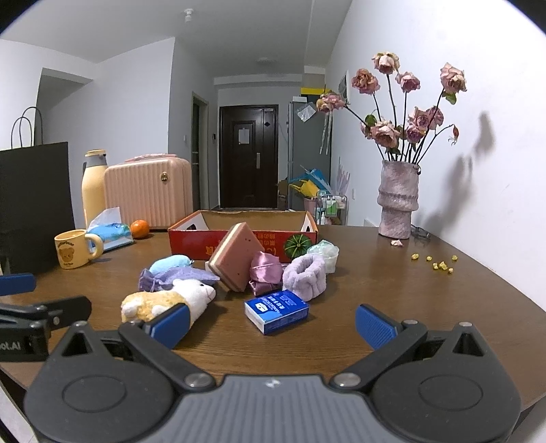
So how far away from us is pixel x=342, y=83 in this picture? It's 2147 mm away.
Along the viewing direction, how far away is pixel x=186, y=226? 635 mm, roughly.
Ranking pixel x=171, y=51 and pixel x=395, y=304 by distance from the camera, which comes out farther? Pixel x=171, y=51 sits farther back.
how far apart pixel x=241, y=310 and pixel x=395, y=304 Approximately 255 mm.
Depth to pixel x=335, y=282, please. About 468 mm.
